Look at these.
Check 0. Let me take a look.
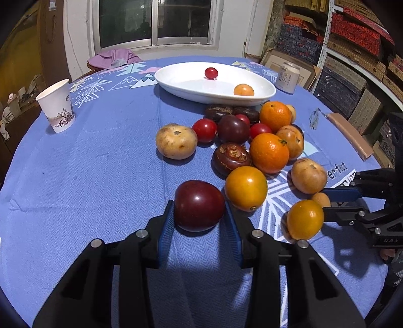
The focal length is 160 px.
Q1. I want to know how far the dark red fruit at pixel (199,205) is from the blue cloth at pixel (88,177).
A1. 0.133 metres

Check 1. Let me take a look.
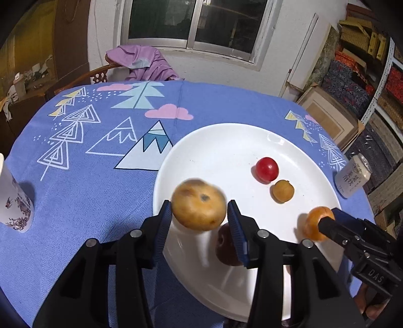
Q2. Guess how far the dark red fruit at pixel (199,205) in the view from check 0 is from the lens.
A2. 0.099 metres

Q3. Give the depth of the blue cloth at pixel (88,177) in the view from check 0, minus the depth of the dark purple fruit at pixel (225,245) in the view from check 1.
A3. 0.033 metres

